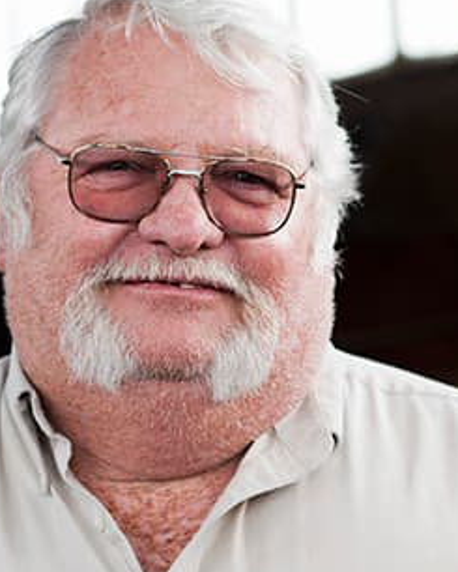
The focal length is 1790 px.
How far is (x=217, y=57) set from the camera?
70.8 inches

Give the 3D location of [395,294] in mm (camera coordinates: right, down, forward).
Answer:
(629, 33, 6813)

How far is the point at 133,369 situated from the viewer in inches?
68.9

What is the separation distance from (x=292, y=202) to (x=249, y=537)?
1.11 feet

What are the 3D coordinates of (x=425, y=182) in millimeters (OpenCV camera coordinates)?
(717, -378, 6613)

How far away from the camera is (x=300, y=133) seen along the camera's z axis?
1845 millimetres

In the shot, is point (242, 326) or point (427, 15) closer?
point (242, 326)

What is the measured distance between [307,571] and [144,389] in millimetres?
239

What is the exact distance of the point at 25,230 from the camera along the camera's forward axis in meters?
1.85

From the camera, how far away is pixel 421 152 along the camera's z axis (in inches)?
260

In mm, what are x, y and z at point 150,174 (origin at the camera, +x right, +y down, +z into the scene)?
(-78, -110, 1784)

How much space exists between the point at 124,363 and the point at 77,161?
0.70ft

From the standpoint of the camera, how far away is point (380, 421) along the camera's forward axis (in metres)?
1.87

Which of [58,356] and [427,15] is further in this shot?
[427,15]

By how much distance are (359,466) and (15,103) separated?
0.53 metres

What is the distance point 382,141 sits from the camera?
6.72 m

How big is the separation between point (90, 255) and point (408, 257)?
16.6 feet

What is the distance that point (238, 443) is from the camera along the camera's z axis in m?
1.81

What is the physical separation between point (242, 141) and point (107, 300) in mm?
207

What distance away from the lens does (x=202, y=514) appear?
1840 mm
